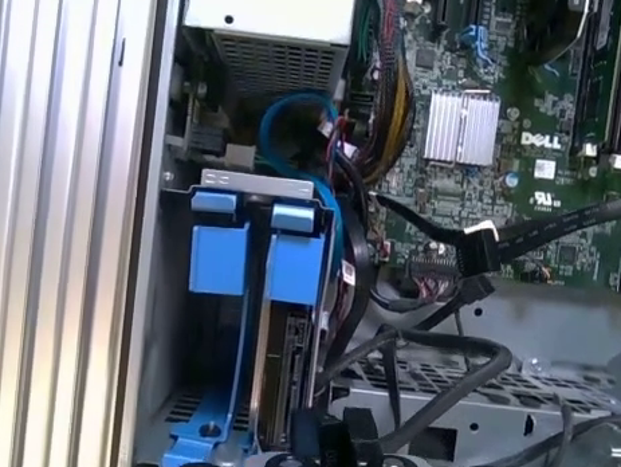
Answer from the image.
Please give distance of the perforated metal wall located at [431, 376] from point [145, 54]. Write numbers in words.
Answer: Twenty-eight centimetres
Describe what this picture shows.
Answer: It shows the inside of an open computer case, with a green Dell circuit board, a silver heat sink, blue plastic drive holders, and many black and coloured cables.
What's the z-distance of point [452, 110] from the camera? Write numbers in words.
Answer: Thirty-four centimetres
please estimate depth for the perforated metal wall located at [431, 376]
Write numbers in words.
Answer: Thirty-two centimetres
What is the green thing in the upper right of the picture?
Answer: A circuit board
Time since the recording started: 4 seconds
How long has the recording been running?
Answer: The recording has been running for 4 seconds.
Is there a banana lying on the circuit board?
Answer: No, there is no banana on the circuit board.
